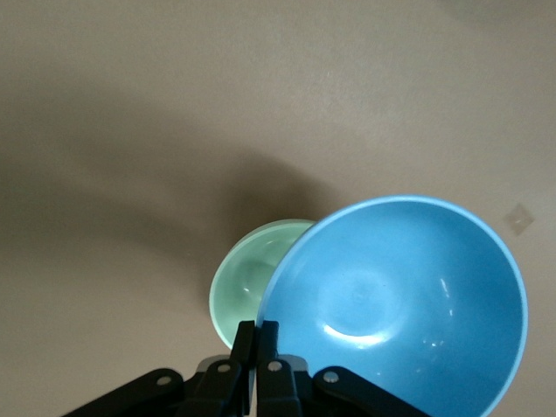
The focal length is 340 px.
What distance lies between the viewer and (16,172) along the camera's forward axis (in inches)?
10.58

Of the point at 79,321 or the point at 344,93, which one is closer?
the point at 344,93

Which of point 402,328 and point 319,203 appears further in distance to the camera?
point 319,203

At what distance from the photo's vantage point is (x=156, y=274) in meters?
0.31

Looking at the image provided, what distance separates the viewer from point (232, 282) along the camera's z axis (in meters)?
0.26

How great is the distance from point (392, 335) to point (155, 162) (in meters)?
0.22

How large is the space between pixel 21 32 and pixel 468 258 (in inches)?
12.67

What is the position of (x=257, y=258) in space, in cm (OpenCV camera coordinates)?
(-1.6, 4.0, 27.2)

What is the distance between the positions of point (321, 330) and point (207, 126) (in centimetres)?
17.9

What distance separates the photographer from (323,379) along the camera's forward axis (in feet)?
0.35

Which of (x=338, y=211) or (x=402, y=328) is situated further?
(x=402, y=328)

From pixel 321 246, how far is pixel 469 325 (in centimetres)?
8.7

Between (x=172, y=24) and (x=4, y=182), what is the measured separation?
182mm

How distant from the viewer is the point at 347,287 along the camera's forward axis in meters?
0.19

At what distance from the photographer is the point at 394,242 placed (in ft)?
0.60

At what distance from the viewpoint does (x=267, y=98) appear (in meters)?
0.27

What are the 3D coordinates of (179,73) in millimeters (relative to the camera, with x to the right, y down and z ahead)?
(-76, -104, 261)

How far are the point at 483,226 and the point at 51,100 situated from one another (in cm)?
29.7

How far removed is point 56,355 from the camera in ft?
1.06

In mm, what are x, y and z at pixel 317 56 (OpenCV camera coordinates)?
(32, -121, 269)

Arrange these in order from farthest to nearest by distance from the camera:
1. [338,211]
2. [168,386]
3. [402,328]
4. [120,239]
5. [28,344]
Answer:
[28,344] → [120,239] → [402,328] → [338,211] → [168,386]

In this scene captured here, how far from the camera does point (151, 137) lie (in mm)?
273

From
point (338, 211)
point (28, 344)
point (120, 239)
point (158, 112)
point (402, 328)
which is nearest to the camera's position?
point (338, 211)
